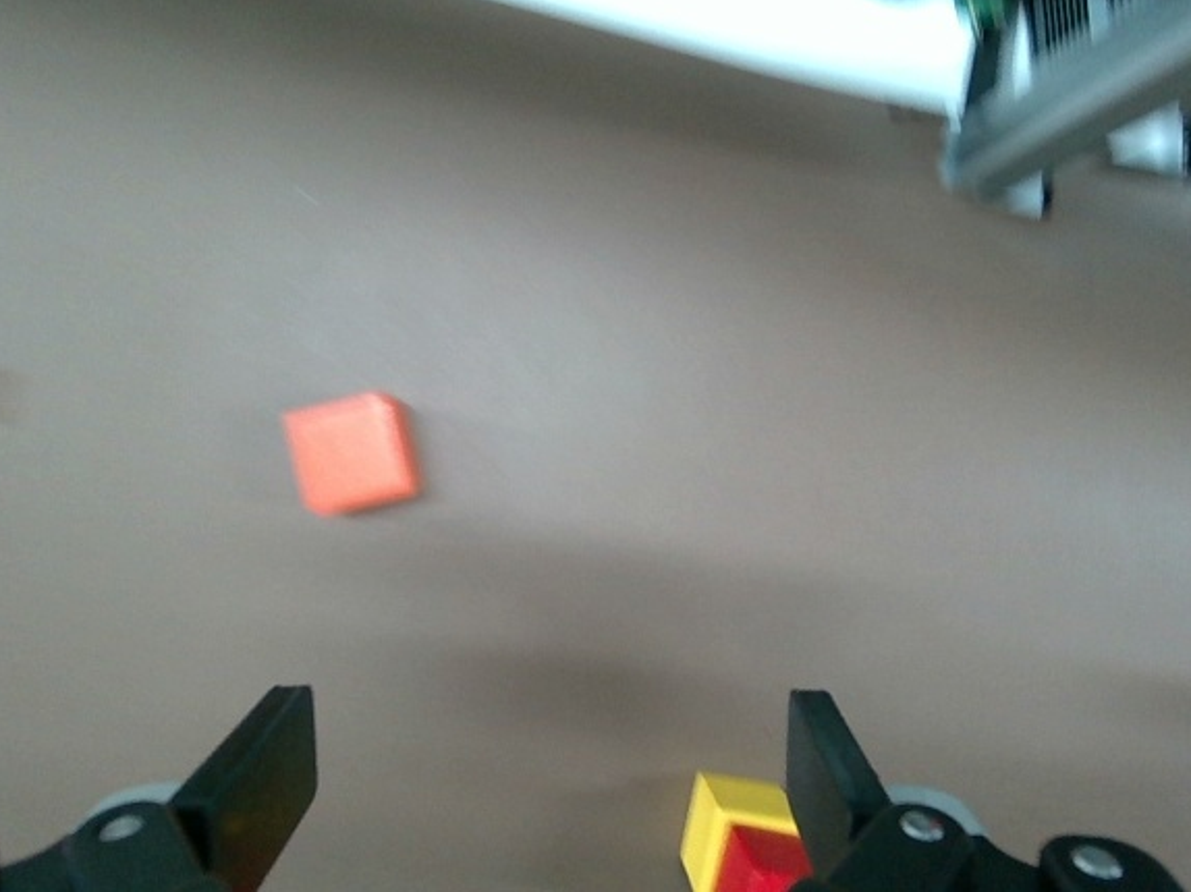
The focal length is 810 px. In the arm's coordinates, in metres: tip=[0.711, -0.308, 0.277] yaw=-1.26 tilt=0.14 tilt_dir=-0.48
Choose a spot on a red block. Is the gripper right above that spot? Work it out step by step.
Red block: at (760, 861)
Going straight down, the gripper lands at: (535, 522)
Error right in the picture ≈ 0.102 m
Error up in the picture ≈ -0.153 m
Picture right, in the arm's axes = (cos(yaw), sin(yaw)) = (cos(-1.26), sin(-1.26)) = (0.306, -0.952)
Picture up, in the arm's axes = (-sin(yaw), cos(yaw)) = (0.952, 0.306)
Move = error right * picture right + error up * picture up = 0.102 * (0.306, -0.952) + (-0.153) * (0.952, 0.306) = (-0.114, -0.144) m
Goal = tip + move = (0.711, -0.308) + (-0.114, -0.144) = (0.597, -0.452) m
Length of the move = sqrt((-0.114)^2 + (-0.144)^2) = 0.184 m
Lined up (within 0.02 m)? 0.184 >= 0.02, so no
